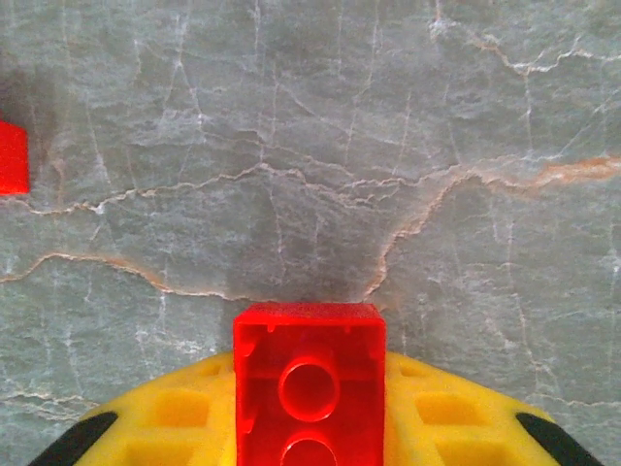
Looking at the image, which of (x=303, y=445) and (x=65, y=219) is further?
(x=65, y=219)

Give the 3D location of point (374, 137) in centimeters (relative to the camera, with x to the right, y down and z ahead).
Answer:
(1.6, -2.5, 10.4)

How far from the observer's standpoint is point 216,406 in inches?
2.66

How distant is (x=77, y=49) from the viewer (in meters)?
0.111

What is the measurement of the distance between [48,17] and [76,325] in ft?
0.299

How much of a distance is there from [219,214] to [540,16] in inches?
4.04

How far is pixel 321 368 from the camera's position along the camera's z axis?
2.81 inches

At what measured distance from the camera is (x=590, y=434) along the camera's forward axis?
0.318 ft

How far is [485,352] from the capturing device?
0.099 metres

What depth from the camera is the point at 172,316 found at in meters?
0.106

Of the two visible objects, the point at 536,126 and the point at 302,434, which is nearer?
the point at 302,434

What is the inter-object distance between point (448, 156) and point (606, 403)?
0.247 feet

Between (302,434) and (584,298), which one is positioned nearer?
(302,434)

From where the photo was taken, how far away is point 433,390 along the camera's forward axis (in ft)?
0.235

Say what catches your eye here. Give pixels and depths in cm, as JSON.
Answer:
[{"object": "red lego", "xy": [308, 383], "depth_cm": 7.2}]

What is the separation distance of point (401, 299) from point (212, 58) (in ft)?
0.280

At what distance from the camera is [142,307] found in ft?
0.350

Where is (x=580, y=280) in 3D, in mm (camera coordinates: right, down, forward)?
(70, 13, 98)
